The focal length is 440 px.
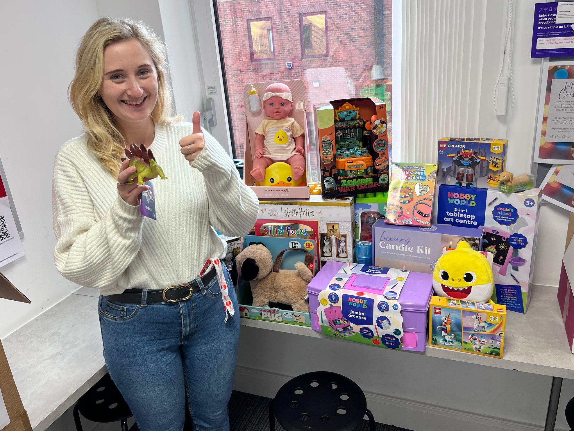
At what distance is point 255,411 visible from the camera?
211 centimetres

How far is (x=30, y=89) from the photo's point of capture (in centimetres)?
163

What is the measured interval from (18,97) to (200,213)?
89 centimetres

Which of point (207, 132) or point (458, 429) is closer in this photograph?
point (207, 132)

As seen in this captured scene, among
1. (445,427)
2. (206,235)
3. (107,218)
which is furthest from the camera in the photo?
(445,427)

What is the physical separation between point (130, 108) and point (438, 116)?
41.3 inches

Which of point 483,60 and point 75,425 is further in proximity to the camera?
point 75,425

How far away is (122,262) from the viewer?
43.5 inches

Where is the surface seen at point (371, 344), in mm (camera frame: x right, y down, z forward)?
(262, 399, 1376)

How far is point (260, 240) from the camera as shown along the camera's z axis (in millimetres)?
1705

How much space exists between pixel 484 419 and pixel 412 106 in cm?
128

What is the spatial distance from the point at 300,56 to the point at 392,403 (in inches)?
61.1

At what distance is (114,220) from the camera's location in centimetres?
107

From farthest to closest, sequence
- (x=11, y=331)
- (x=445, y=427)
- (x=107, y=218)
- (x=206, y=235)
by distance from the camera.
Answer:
1. (x=445, y=427)
2. (x=11, y=331)
3. (x=206, y=235)
4. (x=107, y=218)

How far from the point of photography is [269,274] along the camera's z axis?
1.66m

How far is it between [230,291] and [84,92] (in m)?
0.71

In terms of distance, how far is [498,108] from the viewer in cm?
148

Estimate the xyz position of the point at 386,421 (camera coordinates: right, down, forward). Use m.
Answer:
(0.45, 0.92, 1.99)

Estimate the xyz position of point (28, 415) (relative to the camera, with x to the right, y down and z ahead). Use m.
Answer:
(-0.70, 0.54, 1.21)

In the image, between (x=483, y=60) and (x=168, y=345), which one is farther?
(x=483, y=60)

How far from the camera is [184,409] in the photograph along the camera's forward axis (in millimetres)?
1347

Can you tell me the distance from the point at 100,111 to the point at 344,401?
115cm

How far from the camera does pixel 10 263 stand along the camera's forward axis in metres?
1.58
